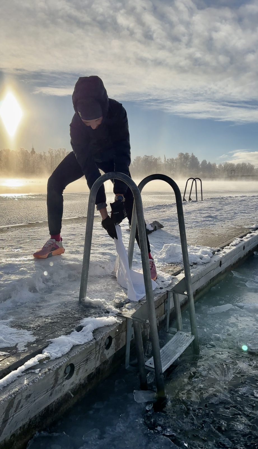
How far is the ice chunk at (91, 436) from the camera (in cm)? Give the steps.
Endpoints: (83, 440), (99, 430)
Real size ~ 11.2 cm
Size in the image = sqrt((99 - 83)**2 + (440 - 430)**2) = 19 px
Focal length ~ 300 px
Distance = focal length * real size / size in the image = 300 * 11.2 / 19 = 176.8 cm
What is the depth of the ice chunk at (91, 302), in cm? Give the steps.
Endpoints: (82, 301), (103, 304)
Real size ~ 16.8 cm
Size in the image = sqrt((103 - 82)**2 + (304 - 301)**2) = 21 px
Distance = focal length * real size / size in the image = 300 * 16.8 / 21 = 240.0 cm
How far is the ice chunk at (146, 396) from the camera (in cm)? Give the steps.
Endpoints: (133, 396), (157, 396)
Real size ~ 15.7 cm
Size in the image = 157 - 133 = 24 px
Distance = focal length * real size / size in the image = 300 * 15.7 / 24 = 196.2 cm
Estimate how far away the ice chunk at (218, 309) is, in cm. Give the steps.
Endpoints: (207, 311), (233, 306)
Real size ~ 30.2 cm
Size in the image = sqrt((233 - 207)**2 + (311 - 306)**2) = 26 px
Distance = focal length * real size / size in the image = 300 * 30.2 / 26 = 348.5 cm
